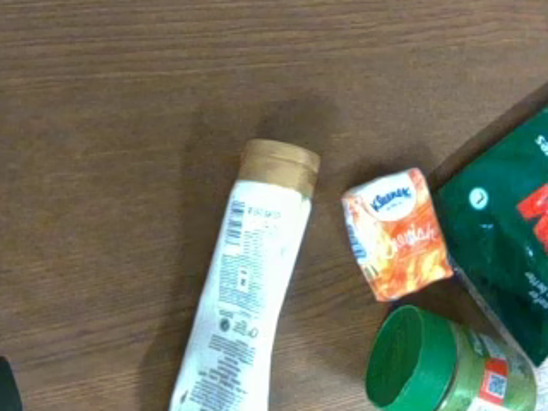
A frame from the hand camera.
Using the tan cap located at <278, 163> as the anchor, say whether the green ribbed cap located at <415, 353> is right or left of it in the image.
Right.

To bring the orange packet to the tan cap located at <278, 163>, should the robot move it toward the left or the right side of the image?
Left.

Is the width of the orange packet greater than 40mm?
Yes.

